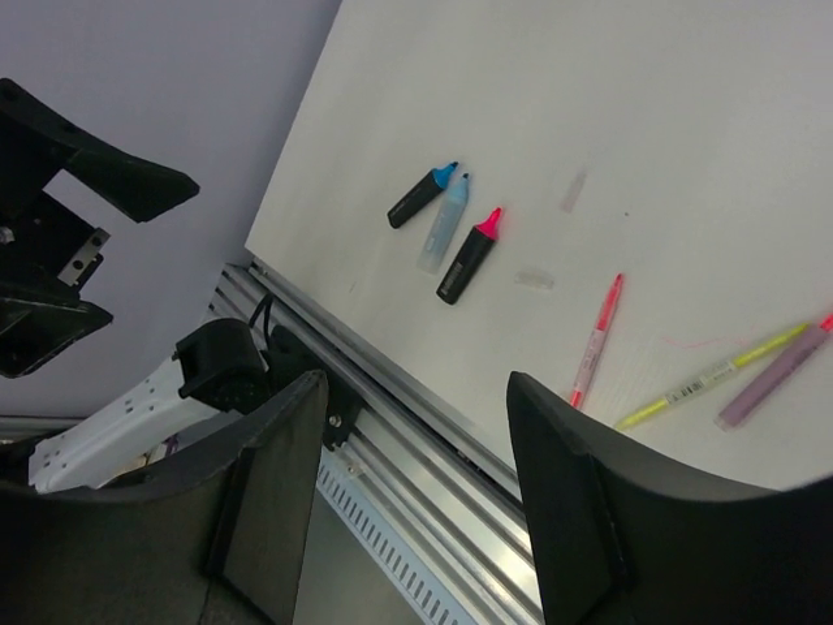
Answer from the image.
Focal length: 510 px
Question: Camera distance of the yellow pen seen at (724, 370)? Round it.
Answer: Roughly 32 cm.

Question: How far are you from the red-pink pen seen at (605, 315)? Measure from the fingertips. Round it.
Answer: Roughly 27 cm.

Question: How far left or right of the fingertips is the yellow pen seen at (724, 370)? Round it.
Answer: Right 19 cm.

